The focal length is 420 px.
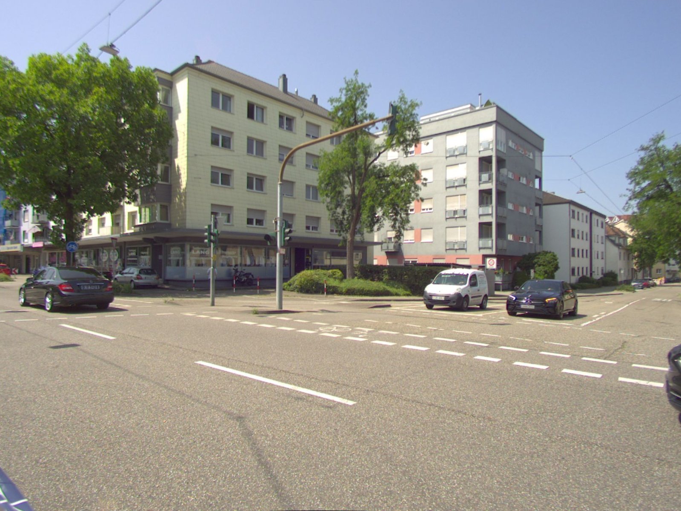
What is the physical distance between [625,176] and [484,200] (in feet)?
46.7

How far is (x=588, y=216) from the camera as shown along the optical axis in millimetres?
71401

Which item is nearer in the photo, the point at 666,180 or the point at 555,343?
the point at 555,343

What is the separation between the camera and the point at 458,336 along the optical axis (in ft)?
36.3

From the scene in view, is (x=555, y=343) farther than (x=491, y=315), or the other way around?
(x=491, y=315)

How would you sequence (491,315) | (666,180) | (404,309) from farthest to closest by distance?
(666,180)
(404,309)
(491,315)

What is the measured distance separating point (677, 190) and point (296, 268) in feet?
113

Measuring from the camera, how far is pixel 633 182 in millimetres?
39777

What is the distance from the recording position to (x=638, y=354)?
940 cm

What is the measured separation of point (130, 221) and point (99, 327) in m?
28.2

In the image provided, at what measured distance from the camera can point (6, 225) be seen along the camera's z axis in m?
59.3

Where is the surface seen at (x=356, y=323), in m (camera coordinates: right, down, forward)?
(0.49, 2.08, 13.47)

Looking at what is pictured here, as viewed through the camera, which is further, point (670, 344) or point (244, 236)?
point (244, 236)

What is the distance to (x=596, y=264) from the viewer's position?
75.4 m

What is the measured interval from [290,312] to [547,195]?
191 feet

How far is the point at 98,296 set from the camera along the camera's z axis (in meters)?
12.3

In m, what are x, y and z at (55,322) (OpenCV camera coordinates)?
(-8.61, 1.96, 12.46)

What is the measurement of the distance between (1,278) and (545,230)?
69298 mm

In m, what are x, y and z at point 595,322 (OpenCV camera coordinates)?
(10.23, 2.61, 17.58)

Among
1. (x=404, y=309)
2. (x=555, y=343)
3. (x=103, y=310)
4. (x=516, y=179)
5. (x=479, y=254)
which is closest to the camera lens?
(x=555, y=343)

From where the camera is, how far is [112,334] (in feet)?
32.7

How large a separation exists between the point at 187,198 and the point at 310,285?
11.1 m

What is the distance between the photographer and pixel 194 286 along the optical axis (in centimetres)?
2665
